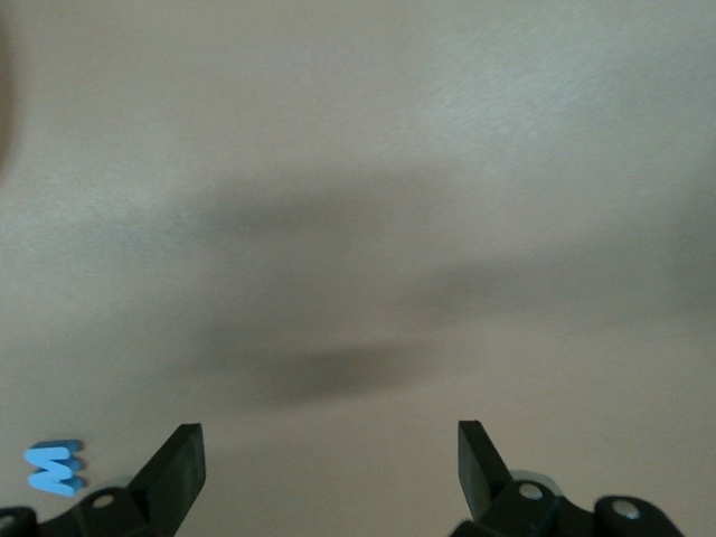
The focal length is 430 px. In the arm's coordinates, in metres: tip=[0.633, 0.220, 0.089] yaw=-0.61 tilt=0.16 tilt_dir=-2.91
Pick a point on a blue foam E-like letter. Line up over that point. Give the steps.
Blue foam E-like letter: at (56, 478)
Going straight down, the gripper lands at: (357, 335)
Error right in the picture ≈ -0.204 m
Error up in the picture ≈ -0.104 m
Picture right, in the arm's axes = (cos(yaw), sin(yaw)) = (cos(-0.61), sin(-0.61)) = (0.820, -0.573)
Picture up, in the arm's axes = (-sin(yaw), cos(yaw)) = (0.573, 0.820)
Move = error right × picture right + error up × picture up = -0.204 × (0.820, -0.573) + (-0.104) × (0.573, 0.820) = (-0.227, 0.032) m
New position = tip + move = (0.633, 0.220) + (-0.227, 0.032) = (0.406, 0.252) m
Length of the move = √((-0.227)² + 0.032²) = 0.229 m
Lined up before the move (within 0.02 m)? 0.229 ≥ 0.02, so no
